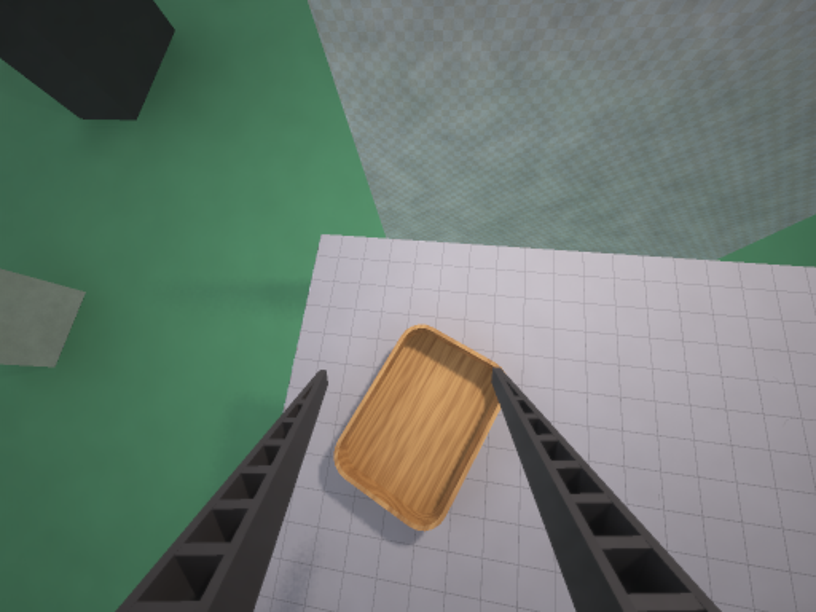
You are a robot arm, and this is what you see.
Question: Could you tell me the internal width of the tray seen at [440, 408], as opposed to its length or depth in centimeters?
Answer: 13.6

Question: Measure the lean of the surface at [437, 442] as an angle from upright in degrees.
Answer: 90

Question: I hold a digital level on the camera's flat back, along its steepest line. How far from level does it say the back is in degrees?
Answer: 16

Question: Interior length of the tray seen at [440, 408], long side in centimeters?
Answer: 19.5

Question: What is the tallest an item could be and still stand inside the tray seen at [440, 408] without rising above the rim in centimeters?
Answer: 3.7

